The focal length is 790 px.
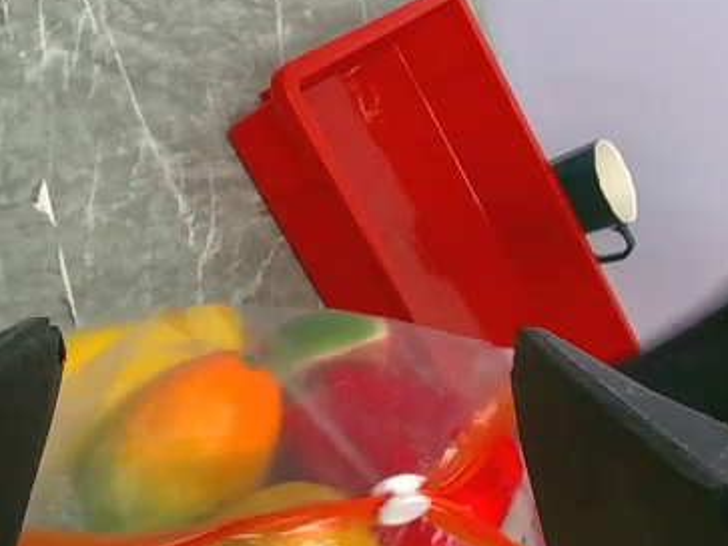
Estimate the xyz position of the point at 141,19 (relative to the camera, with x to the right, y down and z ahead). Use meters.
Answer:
(-0.145, -0.165, 0.498)

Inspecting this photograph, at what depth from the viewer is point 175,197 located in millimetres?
481

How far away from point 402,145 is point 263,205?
18.8 cm

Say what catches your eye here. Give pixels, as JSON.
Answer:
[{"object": "small white slider", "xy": [398, 502]}, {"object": "food", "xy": [203, 434]}, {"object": "zipper", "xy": [199, 534]}]

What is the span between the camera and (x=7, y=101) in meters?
0.409

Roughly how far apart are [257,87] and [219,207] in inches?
4.38

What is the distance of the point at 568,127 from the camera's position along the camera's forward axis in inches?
35.60

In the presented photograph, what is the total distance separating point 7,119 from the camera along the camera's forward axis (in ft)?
1.333

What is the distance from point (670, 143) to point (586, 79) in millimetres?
117

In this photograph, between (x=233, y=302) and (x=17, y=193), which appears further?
(x=233, y=302)

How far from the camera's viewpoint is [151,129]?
48.1cm

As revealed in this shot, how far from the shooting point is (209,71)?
1.752 ft

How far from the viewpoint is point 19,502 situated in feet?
0.420

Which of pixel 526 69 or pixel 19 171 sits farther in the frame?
pixel 526 69

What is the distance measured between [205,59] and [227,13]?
52 mm

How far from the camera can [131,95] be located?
476 mm

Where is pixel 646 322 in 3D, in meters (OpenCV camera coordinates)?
(0.309, 0.054, 0.883)

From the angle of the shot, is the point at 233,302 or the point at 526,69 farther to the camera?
the point at 526,69
